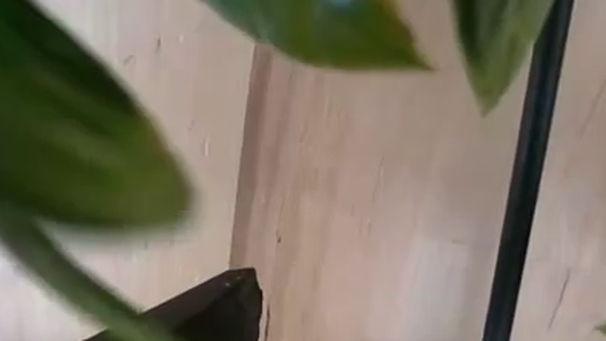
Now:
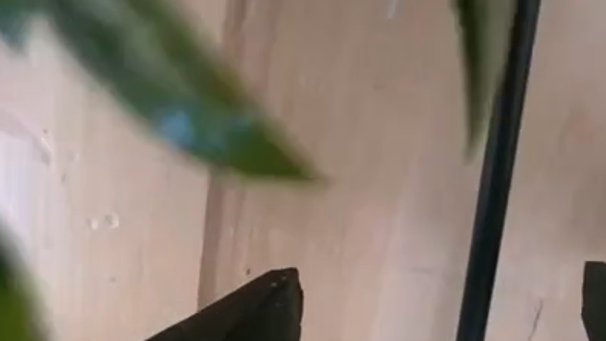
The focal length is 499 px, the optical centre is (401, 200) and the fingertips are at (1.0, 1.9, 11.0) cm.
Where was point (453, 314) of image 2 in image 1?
[483, 288]
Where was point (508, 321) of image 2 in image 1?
[535, 292]
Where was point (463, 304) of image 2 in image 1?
[494, 285]
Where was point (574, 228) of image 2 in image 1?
[603, 199]
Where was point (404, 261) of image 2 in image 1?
[433, 232]
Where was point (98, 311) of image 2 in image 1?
[132, 275]
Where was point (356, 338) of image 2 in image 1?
[384, 307]
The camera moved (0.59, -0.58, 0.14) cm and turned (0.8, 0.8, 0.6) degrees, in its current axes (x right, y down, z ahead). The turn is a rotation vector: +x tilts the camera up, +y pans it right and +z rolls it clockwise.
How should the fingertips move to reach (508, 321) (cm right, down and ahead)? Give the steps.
In image 1: (535, 292)
Lens distortion: small
Without the rotation = (535, 292) rotated by (-0.8, -0.8, -0.6) degrees = (529, 298)
Shift in y = 298 - 321 = -23 px
Pixels from centre = 298 - 200 = 98 px
Depth = (focal length * move down - pixels from centre * move ahead) / shift = (499 * (-0.58) - 98 * 0.14) / (-23) = (-289.42 - 13.72) / (-23) = -303.14 / (-23) = 13.2 cm
Right of the camera = (x - centre x) * depth / focal length = (508 - 401) * 13.2 / 499 = 2.8 cm
Down from the camera = (y - centre y) * depth / focal length = (321 - 200) * 13.2 / 499 = 3.2 cm
Offset = (right, down, depth) - fingertips = (2.8, 3.2, 13.2) - (1.0, 1.9, 11.0) = (1.8, 1.3, 2.2) cm
If I closed now, would that point be between the fingertips? no
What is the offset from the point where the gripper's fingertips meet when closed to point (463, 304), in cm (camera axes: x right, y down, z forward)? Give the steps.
In image 1: (494, 285)
Lens distortion: small
Without the rotation = (494, 285) rotated by (-0.8, -0.8, -0.6) degrees = (488, 291)
Shift in x = 488 - 463 = 25 px
Pixels from centre = 488 - 401 = 87 px
Depth = (focal length * move right - pixels from centre * move ahead) / shift = (499 * 0.59 - 87 * 0.14) / 25 = (294.41 - 12.18) / 25 = 282.23 / 25 = 11.3 cm
Right of the camera = (x - centre x) * depth / focal length = (463 - 401) * 11.3 / 499 = 1.4 cm
Down from the camera = (y - centre y) * depth / focal length = (304 - 200) * 11.3 / 499 = 2.4 cm
Offset = (right, down, depth) - fingertips = (1.4, 2.4, 11.3) - (1.0, 1.9, 11.0) = (0.4, 0.5, 0.3) cm
If I closed now, would that point be between the fingertips? yes
